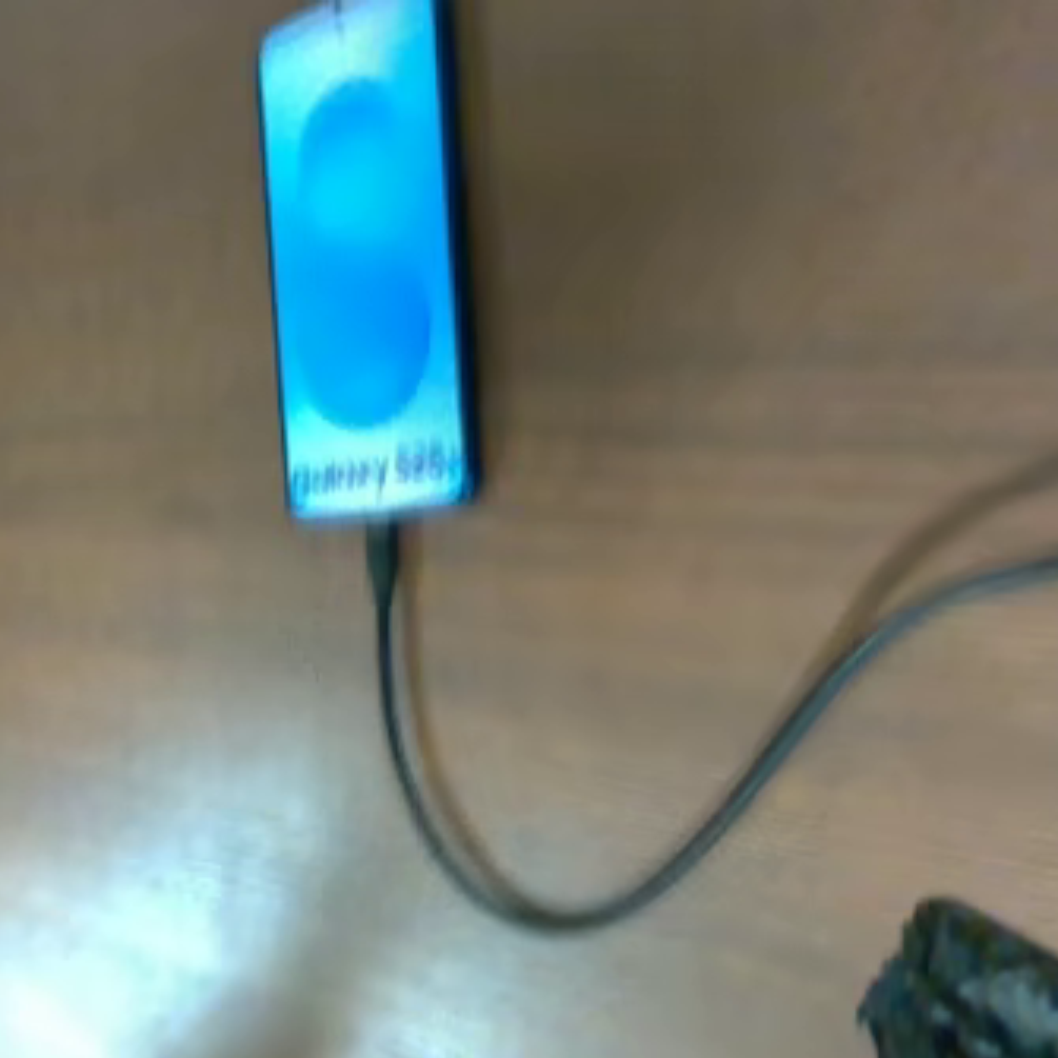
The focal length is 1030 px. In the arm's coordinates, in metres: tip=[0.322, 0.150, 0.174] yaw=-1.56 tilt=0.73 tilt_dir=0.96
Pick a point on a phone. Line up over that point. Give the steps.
Phone: at (364, 178)
Going straight down, the gripper lands at: (869, 696)
Error right in the picture ≈ -0.146 m
Error up in the picture ≈ 0.147 m
Picture right, in the arm's axes = (cos(yaw), sin(yaw)) = (cos(-1.56), sin(-1.56)) = (0.011, -1.000)
Picture up, in the arm's axes = (-sin(yaw), cos(yaw)) = (1.000, 0.011)
Move = error right × picture right + error up × picture up = -0.146 × (0.011, -1.000) + 0.147 × (1.000, 0.011) = (0.145, 0.148) m
New position = tip + move = (0.322, 0.150) + (0.145, 0.148) = (0.467, 0.298) m
Distance to move = √(0.145² + 0.148²) = 0.207 m
Lined up before the move (within 0.02 m)? 0.207 ≥ 0.02, so no
